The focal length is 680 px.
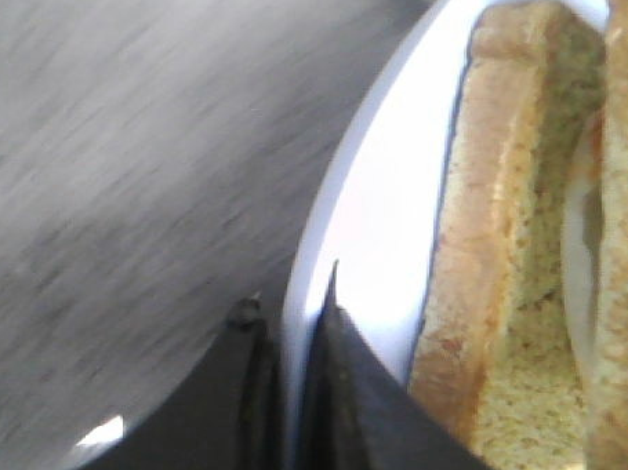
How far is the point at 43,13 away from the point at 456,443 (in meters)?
0.145

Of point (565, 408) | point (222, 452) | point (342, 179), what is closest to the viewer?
point (222, 452)

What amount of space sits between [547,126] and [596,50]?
0.069 ft

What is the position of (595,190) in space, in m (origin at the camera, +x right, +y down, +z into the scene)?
(0.062, -0.010, 0.152)

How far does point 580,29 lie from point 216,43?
94mm

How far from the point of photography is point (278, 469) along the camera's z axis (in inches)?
4.25

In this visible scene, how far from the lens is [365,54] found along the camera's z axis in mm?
207

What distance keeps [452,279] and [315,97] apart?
0.077 metres

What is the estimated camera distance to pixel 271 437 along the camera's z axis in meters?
0.107

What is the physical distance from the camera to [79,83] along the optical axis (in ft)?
0.561

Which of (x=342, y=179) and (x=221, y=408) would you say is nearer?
(x=221, y=408)

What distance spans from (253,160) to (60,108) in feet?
0.174

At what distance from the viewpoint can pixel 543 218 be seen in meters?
0.152

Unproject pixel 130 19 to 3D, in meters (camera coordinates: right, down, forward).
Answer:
(-0.049, -0.057, 0.177)

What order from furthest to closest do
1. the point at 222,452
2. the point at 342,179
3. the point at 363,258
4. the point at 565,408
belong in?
1. the point at 565,408
2. the point at 363,258
3. the point at 342,179
4. the point at 222,452

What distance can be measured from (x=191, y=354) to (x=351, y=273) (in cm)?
6.5

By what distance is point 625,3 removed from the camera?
4.93 inches

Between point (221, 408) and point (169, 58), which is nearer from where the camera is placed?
point (221, 408)

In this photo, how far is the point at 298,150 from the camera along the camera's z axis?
0.648 ft

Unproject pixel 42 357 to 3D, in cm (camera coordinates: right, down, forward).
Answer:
(-6.6, 3.0, 16.7)

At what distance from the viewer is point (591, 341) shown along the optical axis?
0.149 m

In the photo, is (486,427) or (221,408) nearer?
(221,408)

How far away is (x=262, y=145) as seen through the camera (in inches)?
7.59
